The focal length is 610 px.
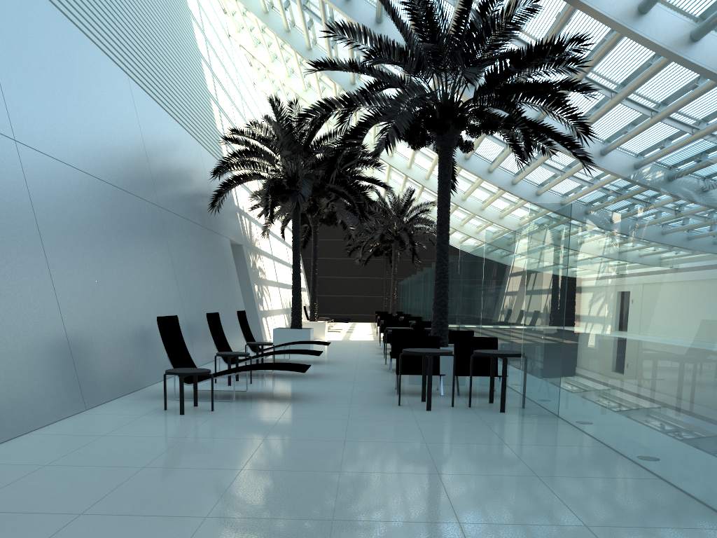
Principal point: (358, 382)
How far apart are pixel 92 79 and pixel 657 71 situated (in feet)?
32.5

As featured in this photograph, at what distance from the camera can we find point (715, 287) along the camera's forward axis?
4336 millimetres

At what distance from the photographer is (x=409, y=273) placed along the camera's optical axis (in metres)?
40.8

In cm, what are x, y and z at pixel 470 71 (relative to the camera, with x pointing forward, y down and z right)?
(863, -440, 159)

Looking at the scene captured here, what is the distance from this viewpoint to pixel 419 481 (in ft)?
15.9

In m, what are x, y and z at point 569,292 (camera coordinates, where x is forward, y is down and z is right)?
(7.47, -1.10, 2.58)

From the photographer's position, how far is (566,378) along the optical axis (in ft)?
24.7

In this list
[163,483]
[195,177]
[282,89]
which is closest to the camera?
[163,483]

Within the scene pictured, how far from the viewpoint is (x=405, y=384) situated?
10.5m

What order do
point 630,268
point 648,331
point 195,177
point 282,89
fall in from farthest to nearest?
point 282,89 → point 195,177 → point 630,268 → point 648,331

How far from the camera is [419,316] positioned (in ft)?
80.6

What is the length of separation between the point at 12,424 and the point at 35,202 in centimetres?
293

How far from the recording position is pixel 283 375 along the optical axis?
11.6m

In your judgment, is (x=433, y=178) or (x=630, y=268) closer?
(x=630, y=268)

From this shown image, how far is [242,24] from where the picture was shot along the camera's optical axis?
26.9 meters

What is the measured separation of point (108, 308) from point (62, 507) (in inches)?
211

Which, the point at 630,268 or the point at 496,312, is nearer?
the point at 630,268

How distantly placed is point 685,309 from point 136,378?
24.7 ft

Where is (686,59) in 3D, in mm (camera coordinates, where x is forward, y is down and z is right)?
(9879, -5232, 5308)

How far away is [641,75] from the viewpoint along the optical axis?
38.0 ft

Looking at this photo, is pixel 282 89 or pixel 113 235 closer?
pixel 113 235

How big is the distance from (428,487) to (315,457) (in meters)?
1.26

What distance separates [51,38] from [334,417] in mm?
6835
